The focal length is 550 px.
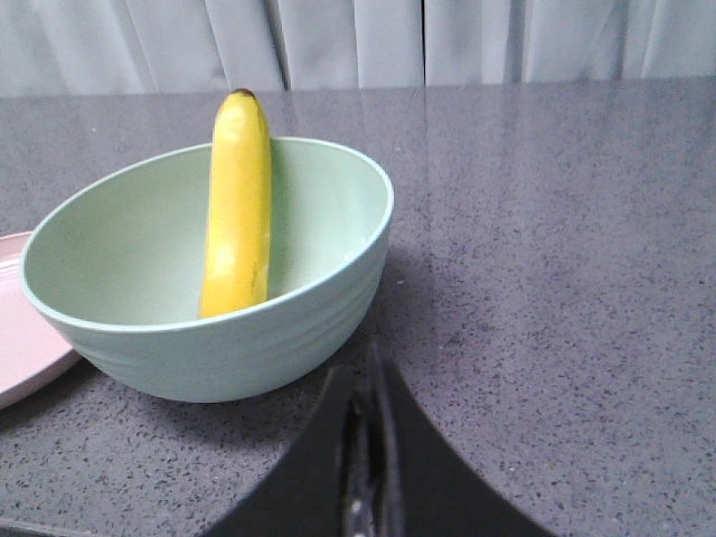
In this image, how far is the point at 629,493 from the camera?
9.81 inches

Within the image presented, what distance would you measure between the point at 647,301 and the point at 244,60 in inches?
24.67

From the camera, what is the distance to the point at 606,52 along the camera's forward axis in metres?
0.682

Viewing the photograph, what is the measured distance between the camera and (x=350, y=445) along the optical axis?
8.6 centimetres

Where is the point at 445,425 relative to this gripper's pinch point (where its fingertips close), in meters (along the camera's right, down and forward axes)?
(0.045, 0.057, 0.173)

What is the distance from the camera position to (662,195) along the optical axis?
458 millimetres

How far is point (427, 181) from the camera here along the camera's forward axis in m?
0.523

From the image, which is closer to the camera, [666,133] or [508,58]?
[666,133]

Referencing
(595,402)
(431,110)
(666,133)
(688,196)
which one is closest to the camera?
(595,402)

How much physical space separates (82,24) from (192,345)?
758 millimetres

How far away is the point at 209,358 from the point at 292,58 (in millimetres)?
619

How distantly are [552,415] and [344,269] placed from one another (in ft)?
0.455

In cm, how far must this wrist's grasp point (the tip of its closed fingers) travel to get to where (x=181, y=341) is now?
13.5

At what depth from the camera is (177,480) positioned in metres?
0.279

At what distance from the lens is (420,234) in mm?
447

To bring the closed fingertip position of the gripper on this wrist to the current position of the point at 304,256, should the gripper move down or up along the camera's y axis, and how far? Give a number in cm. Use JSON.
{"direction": "up", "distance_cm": 3.1}

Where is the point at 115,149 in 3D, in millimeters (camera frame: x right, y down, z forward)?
(-289, -129, 673)

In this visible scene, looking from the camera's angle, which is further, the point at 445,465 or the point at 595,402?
the point at 595,402

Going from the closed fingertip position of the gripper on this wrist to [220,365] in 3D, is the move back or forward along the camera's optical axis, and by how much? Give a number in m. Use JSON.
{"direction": "forward", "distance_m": 0.129}

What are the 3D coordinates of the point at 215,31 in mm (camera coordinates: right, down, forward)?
(-191, -308, 763)

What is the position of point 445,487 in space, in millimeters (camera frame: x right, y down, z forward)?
(12, 29, 70)

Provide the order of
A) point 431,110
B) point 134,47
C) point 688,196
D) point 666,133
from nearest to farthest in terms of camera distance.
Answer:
point 688,196 < point 666,133 < point 431,110 < point 134,47

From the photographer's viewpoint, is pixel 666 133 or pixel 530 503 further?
pixel 666 133

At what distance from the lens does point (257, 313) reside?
0.229 metres

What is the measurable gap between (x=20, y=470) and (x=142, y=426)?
6.3 centimetres

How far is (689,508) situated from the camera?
0.789 ft
